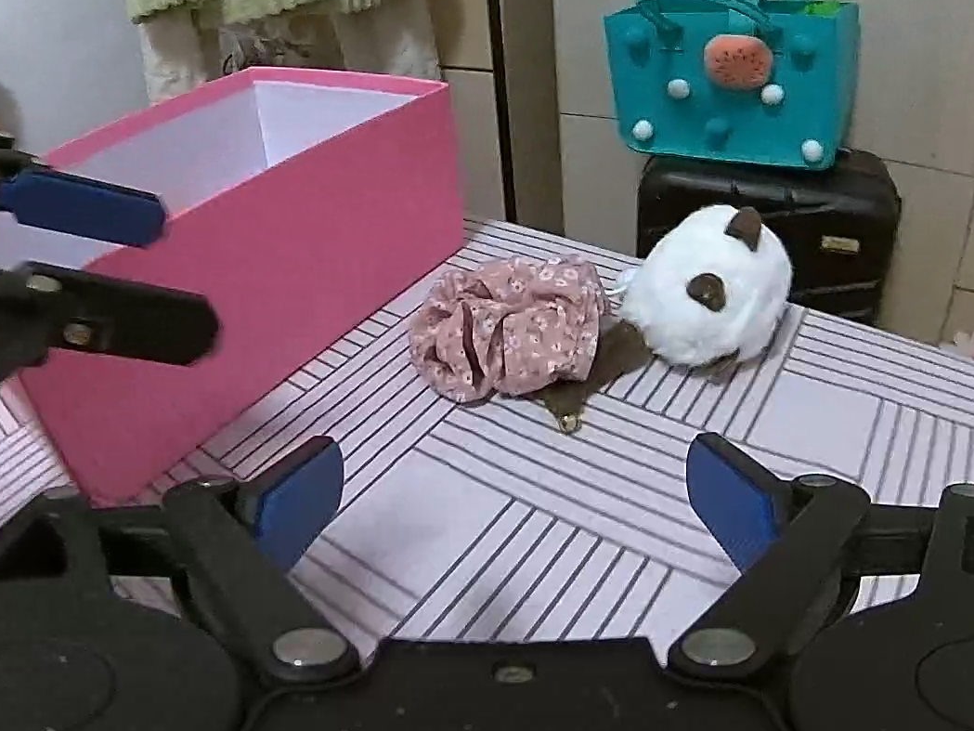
is the white plush @ column 685, row 333 thinner than 140 millimeters across
A: No B: Yes
Answer:
B
For my lab report, what is the width of the pinkish cloth @ column 514, row 324?
A: 159 millimeters B: 95 millimeters C: 56 millimeters D: 33 millimeters
Answer:
B
what is distance of the pinkish cloth @ column 514, row 324 to the camera
A: 318 millimeters B: 211 millimeters C: 141 millimeters D: 477 millimeters
Answer:
A
Measure the orange soft ball @ column 736, row 60 to the pinkish cloth @ column 514, row 324, straight line.
A: 333 millimeters B: 188 millimeters C: 592 millimeters
Answer:
C
Compute the depth of the orange soft ball in camera coordinates.
A: 760 millimeters B: 180 millimeters C: 1564 millimeters D: 370 millimeters
Answer:
A
